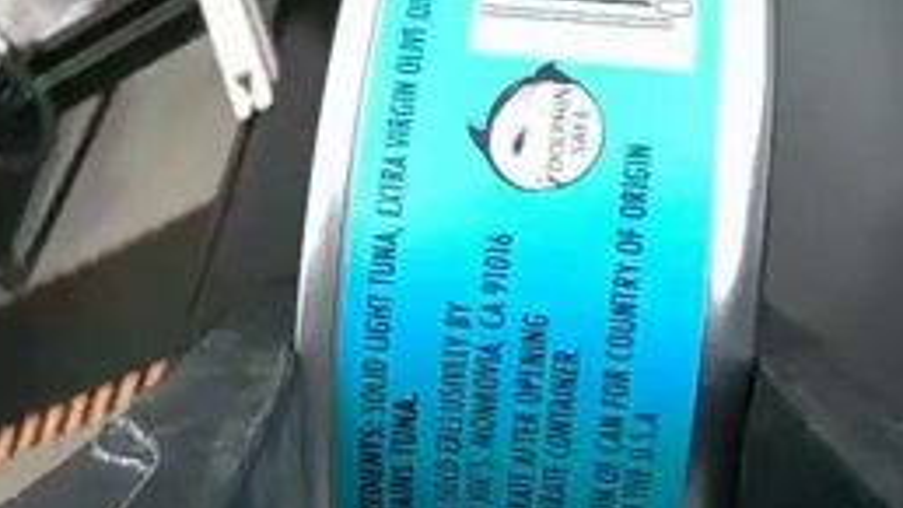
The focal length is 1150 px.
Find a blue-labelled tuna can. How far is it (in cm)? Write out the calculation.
Position in the image: (537, 187)
Edges: (305, 227), (758, 266)
Apparent span = sqrt((758 - 305)^2 + (266 - 227)^2) = 455 px
Actual span: about 3.5 cm
Distance = focal length * actual span / apparent span = 1150 * 3.5 / 455 = 8.8 cm
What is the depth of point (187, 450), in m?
0.070
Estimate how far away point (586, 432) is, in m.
0.088
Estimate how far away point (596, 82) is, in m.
0.088
